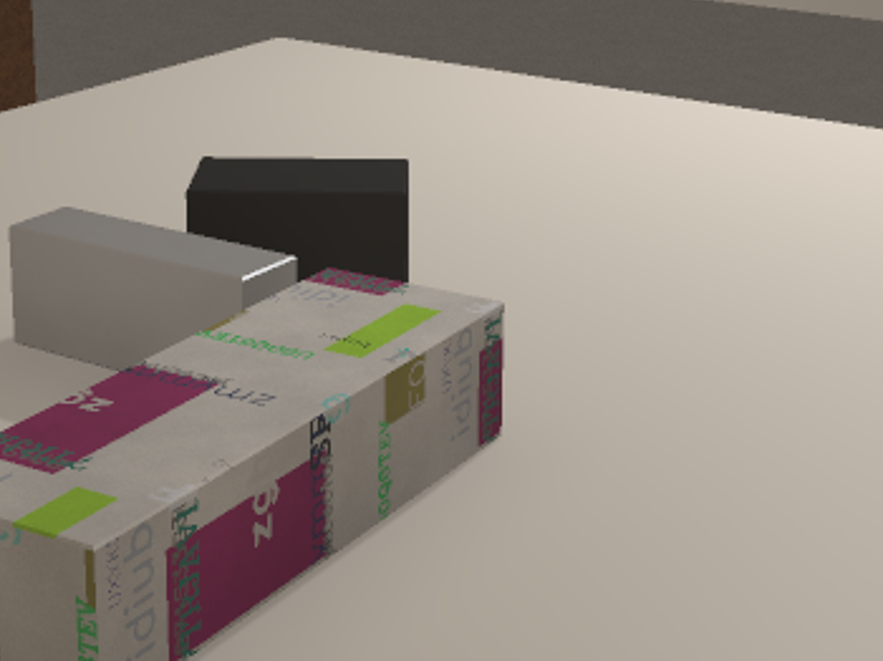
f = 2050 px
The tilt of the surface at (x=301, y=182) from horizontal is 2°.
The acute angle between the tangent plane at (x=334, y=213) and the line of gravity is 0°.
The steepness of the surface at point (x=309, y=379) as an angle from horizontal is 0°.
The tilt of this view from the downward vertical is 70°.
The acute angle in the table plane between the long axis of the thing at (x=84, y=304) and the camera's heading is 58°.
